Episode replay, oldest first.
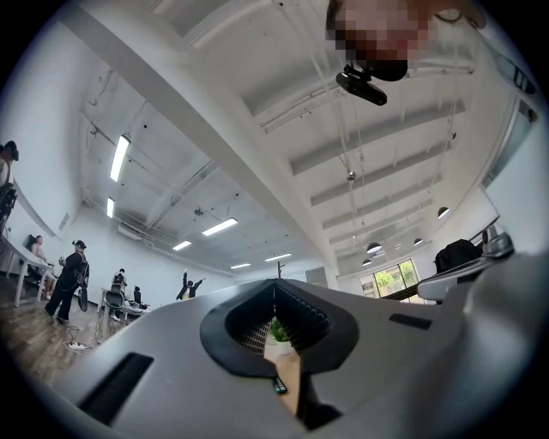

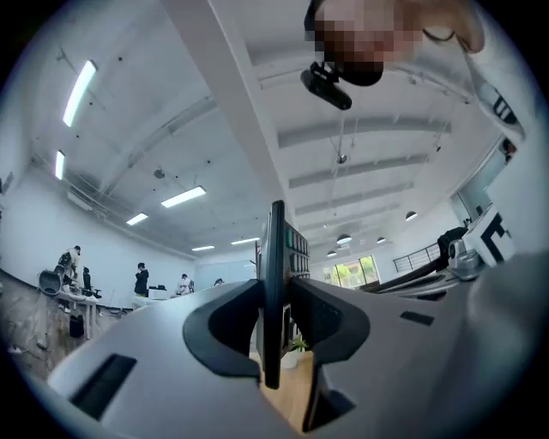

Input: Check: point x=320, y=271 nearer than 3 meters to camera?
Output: no
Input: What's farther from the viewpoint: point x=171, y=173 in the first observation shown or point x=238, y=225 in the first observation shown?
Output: Point x=238, y=225 in the first observation shown is the farther one.
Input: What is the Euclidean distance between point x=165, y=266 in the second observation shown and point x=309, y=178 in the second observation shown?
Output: It's about 7.00 meters.
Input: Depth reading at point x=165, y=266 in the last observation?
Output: Depth: 4.77 meters.
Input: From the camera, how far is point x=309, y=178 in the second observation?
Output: Its depth is about 3.69 meters.
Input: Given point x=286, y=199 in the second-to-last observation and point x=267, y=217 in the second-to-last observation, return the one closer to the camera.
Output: Point x=286, y=199 in the second-to-last observation is nearer the lens.
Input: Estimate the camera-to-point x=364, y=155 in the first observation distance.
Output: Point x=364, y=155 in the first observation sits about 2.74 meters away.
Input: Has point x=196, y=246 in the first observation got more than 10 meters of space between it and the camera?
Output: no
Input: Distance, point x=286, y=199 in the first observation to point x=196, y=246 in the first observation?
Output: ~6.02 meters
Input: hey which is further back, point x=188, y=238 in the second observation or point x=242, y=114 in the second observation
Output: I'd go with point x=188, y=238 in the second observation.
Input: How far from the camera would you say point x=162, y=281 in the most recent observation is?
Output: I'd estimate 4.40 meters.
